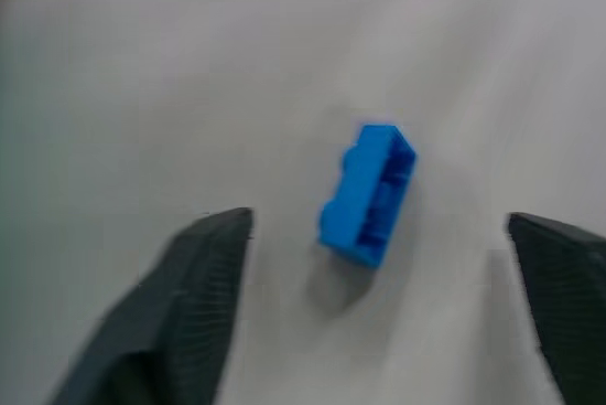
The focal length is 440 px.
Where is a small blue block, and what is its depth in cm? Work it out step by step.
Location: (356, 223)
Edges: (344, 255), (393, 126)
Size in the image = sqrt((393 - 344)**2 + (255 - 126)**2) = 138 px
Actual size ~ 3.4 cm
Depth = focal length * actual size / size in the image = 440 * 3.4 / 138 = 10.8 cm
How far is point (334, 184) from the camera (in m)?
0.110
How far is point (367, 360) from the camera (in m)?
0.099
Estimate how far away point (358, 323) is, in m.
0.101
